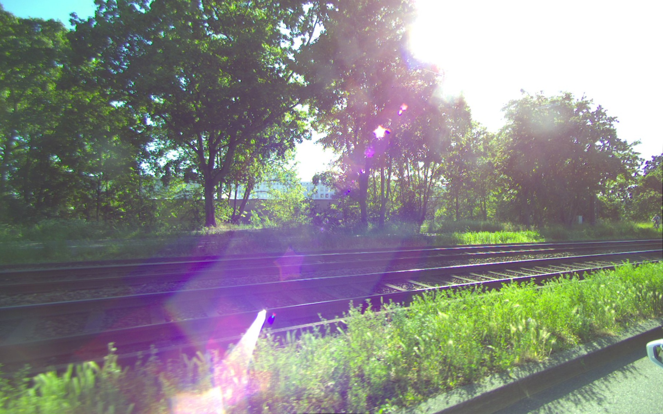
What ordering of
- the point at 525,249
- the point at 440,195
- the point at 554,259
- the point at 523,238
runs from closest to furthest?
1. the point at 554,259
2. the point at 525,249
3. the point at 523,238
4. the point at 440,195

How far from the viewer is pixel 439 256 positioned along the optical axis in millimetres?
10030

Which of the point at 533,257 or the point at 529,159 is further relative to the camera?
the point at 529,159

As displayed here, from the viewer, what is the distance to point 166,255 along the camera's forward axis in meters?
8.37

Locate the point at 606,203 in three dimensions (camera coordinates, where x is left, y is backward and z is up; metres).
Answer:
(-40.36, -50.42, 0.83)

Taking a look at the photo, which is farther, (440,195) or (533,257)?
(440,195)

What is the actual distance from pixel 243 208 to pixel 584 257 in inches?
1366

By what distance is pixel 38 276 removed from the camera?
645cm

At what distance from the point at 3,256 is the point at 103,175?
2635 cm

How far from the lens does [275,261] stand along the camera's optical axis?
8858 millimetres

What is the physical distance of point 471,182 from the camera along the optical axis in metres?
33.6

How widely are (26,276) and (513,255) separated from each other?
1185cm

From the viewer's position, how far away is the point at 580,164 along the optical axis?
27.7 metres

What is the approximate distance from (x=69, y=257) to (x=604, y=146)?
115ft

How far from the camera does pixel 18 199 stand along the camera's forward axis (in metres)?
18.8

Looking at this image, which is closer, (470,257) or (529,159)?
(470,257)

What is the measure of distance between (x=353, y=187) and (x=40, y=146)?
21.9 meters

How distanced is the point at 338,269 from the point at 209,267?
9.71 feet

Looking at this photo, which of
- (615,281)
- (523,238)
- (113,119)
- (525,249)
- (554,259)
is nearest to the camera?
(615,281)

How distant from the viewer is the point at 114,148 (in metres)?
26.7

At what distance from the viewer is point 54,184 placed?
831 inches

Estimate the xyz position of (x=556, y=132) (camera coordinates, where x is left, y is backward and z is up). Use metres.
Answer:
(-17.58, -26.88, 5.87)

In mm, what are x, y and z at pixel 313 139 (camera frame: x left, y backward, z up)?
(1652, -26969, 5308)
